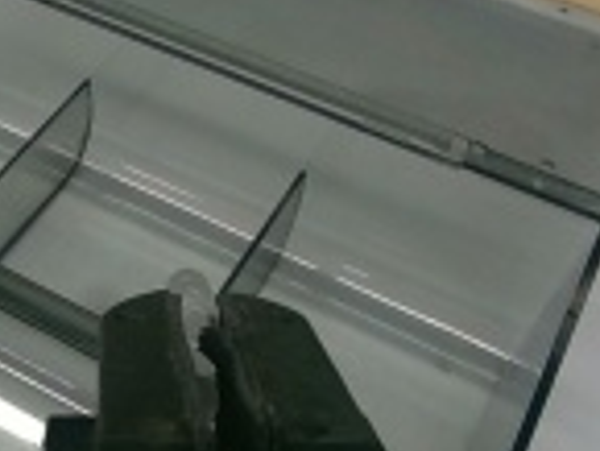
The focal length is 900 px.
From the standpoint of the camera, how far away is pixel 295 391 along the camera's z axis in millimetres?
84

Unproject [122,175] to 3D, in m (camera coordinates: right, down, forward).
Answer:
(-0.047, -0.013, 0.233)

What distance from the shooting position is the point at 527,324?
22.0 cm

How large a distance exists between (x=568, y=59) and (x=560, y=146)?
0.056 m

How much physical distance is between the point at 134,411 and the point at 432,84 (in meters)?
0.211

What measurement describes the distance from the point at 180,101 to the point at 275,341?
140 mm

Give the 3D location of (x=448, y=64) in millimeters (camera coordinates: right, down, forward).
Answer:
(41, -46, 282)

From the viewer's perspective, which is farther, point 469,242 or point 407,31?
point 407,31

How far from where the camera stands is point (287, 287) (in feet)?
0.722

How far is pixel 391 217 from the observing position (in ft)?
0.765

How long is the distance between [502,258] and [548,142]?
0.039 metres

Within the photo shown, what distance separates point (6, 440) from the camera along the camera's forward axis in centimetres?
18.2

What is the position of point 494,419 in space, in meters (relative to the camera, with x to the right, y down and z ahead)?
(0.040, 0.042, 0.199)

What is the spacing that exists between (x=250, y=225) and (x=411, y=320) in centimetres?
4.5

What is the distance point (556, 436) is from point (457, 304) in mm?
37

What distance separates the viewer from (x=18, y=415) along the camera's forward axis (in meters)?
0.186

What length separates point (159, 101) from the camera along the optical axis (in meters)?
0.228

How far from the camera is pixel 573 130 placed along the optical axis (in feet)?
0.832

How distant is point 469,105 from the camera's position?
10.62 inches
